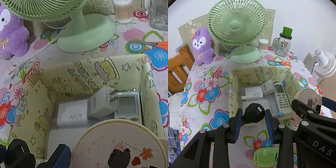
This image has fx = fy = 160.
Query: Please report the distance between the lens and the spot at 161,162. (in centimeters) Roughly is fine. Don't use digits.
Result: nine centimetres
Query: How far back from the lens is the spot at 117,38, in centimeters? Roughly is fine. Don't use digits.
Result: forty-two centimetres
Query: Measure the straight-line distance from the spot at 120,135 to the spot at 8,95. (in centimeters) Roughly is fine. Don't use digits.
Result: thirty-nine centimetres
